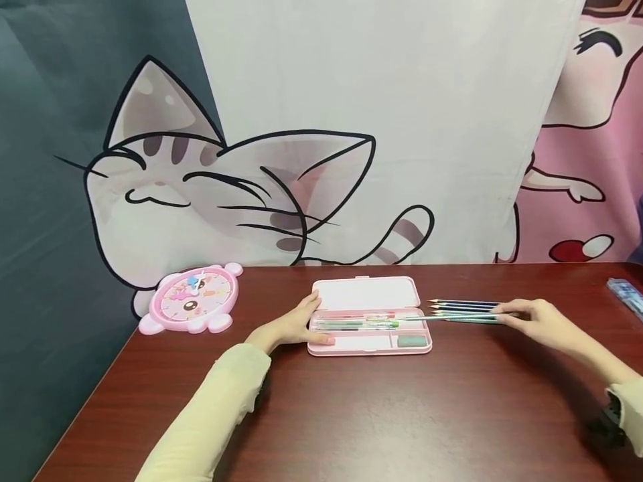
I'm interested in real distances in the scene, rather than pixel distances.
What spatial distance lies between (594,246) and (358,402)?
1.902 feet

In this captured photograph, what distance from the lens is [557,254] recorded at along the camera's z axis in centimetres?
62.5

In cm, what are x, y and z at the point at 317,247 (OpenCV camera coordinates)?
(-0.9, 1.6, 66.3)

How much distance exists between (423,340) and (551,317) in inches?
7.18

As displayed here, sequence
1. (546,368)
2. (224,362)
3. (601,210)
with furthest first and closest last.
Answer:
1. (601,210)
2. (546,368)
3. (224,362)

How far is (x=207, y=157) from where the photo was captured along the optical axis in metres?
0.557

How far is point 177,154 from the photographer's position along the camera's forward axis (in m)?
0.575

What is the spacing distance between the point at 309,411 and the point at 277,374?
0.264ft

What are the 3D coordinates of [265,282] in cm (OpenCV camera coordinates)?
(-12.0, 9.9, 67.9)

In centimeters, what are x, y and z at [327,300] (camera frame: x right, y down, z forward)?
(1.1, 12.5, 59.1)

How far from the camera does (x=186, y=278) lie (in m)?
0.678

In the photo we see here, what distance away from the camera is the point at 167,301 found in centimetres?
62.5

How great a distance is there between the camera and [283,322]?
0.486 m

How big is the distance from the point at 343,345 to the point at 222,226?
1.172ft

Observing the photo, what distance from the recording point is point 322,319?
56.0 cm

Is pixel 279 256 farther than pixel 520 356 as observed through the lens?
Yes

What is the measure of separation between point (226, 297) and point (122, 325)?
0.599 ft

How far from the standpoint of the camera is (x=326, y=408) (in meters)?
0.441

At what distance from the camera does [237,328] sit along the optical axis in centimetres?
57.9

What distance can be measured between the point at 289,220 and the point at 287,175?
10.9 centimetres

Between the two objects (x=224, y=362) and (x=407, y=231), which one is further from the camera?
(x=407, y=231)

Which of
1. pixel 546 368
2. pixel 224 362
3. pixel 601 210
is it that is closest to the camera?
pixel 224 362
